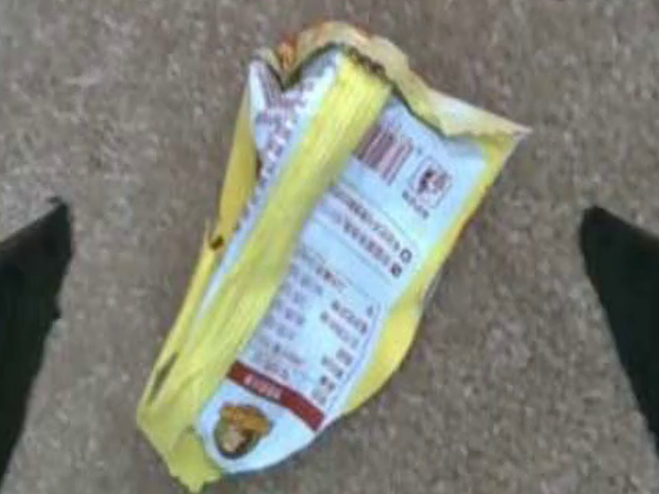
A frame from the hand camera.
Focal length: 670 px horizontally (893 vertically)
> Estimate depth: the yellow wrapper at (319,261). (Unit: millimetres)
171 mm
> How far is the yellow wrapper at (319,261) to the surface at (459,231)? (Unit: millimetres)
36 mm
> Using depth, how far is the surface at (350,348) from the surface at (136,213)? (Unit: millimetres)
79 mm
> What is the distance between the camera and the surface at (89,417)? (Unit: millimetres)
207 mm
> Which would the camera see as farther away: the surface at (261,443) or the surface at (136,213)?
The surface at (136,213)
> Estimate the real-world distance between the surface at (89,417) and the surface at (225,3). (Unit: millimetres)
107 mm
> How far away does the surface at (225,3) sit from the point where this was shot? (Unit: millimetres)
205 mm
